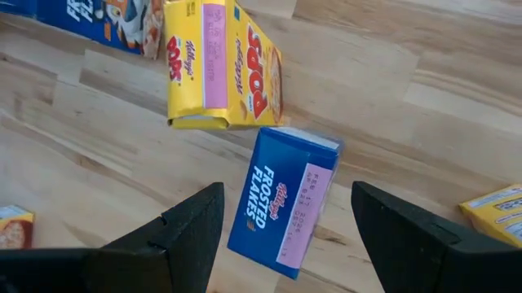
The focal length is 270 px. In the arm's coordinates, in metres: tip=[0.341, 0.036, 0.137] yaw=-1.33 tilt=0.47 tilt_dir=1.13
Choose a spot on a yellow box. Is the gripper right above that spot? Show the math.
Yellow box: at (224, 67)
Spot straight below the gripper: (304, 181)
Gap right in the picture ≈ -0.044 m
Gap up in the picture ≈ 0.059 m
Picture right, in the arm's axes = (cos(yaw), sin(yaw)) = (cos(-1.33), sin(-1.33)) = (0.238, -0.971)
Picture up, in the arm's axes = (-sin(yaw), cos(yaw)) = (0.971, 0.238)
Move = gap right × picture right + gap up × picture up = -0.044 × (0.238, -0.971) + 0.059 × (0.971, 0.238) = (0.047, 0.057) m
Goal = tip + move = (0.341, 0.036) + (0.047, 0.057) = (0.388, 0.093) m
Length of the move = √(0.047² + 0.057²) = 0.074 m
Lined up (within 0.02 m)? 0.074 ≥ 0.02, so no
